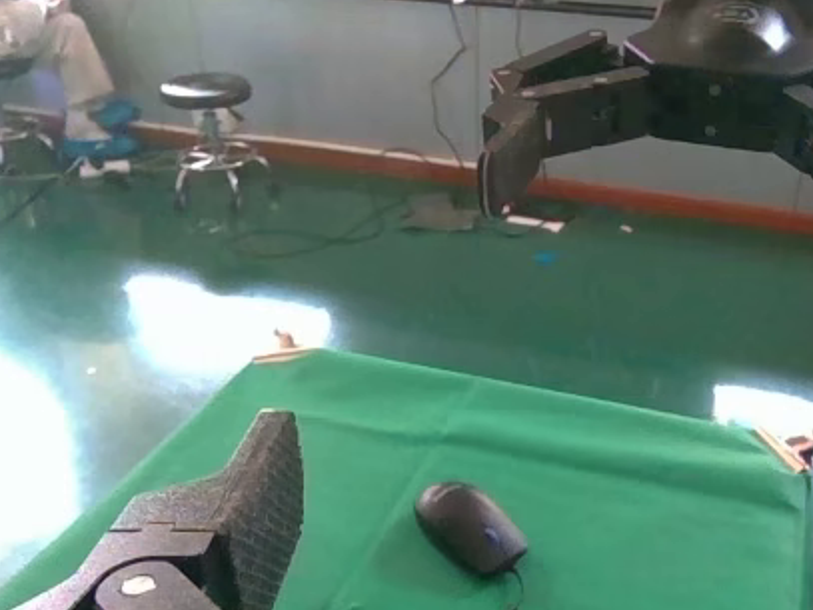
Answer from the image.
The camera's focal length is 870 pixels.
From this photo, how wide is the mouse @ 466,523, in cm? Answer in a sentence.
Answer: The mouse @ 466,523 has a width of 5.7 centimetres.
The mouse @ 466,523 length, in cm? Answer in a sentence.
Answer: Based on the photo, the length of the mouse @ 466,523 is estimated at 9.7 centimetres.
